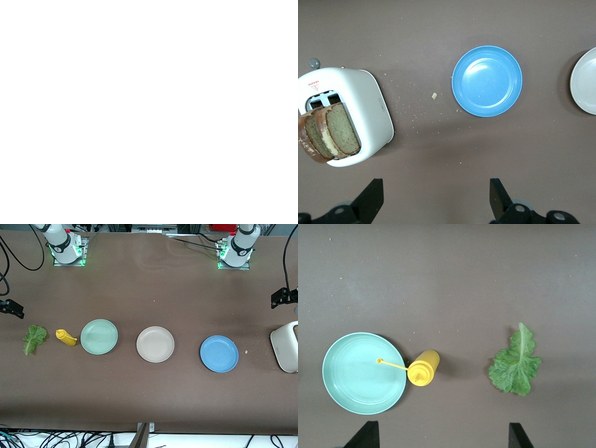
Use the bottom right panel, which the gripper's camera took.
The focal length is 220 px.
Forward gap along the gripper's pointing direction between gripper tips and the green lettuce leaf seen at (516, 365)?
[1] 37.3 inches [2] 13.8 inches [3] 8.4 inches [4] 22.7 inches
[2] 13.8 inches
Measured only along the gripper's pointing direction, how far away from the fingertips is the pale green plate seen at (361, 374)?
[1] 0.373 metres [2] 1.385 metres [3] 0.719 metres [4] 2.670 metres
[1] 0.373 metres
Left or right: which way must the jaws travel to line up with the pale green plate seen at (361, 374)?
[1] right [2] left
[2] left
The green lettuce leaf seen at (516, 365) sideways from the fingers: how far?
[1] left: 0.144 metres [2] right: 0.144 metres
[2] right: 0.144 metres
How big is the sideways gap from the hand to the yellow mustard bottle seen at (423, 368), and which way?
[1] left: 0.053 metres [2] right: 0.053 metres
[1] left: 0.053 metres
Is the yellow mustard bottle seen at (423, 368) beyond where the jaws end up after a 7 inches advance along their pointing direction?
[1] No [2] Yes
[2] Yes
